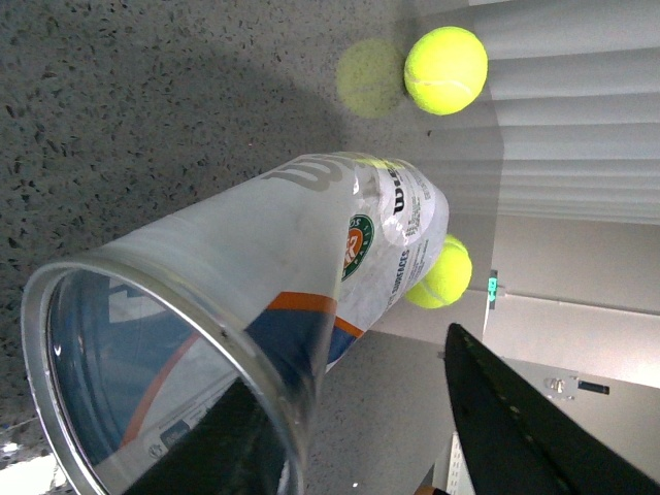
The can @ (259, 279) is at a depth of 8.4 centimetres.
Between the spot at (521, 147) and the spot at (591, 124), the object deeper in the scene is the spot at (521, 147).
In terms of distance to the camera, between the spot at (204, 156) and the spot at (254, 410) the larger belongs to the spot at (204, 156).
The estimated depth of the spot at (224, 108) from the camera is 16.7 centimetres.
Measured from the camera, the spot at (163, 297) is 6.9 centimetres away.
From where the picture was taken, the spot at (365, 101) is about 29.7 centimetres away.
The spot at (365, 101) lies at a distance from the can @ (259, 279) of about 24.5 centimetres.
Between the spot at (224, 108) and the spot at (163, 297), the distance is 12.0 centimetres.
